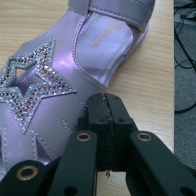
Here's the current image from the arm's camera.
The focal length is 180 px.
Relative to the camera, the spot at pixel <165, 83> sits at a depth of 15.7cm.
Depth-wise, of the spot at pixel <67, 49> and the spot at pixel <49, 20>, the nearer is the spot at pixel <67, 49>.
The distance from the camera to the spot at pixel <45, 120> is 9.9cm.
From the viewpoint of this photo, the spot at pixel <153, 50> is 17.6cm away.
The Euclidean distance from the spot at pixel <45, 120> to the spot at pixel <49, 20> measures 13.1cm.
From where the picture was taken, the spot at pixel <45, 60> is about 10.6cm away.
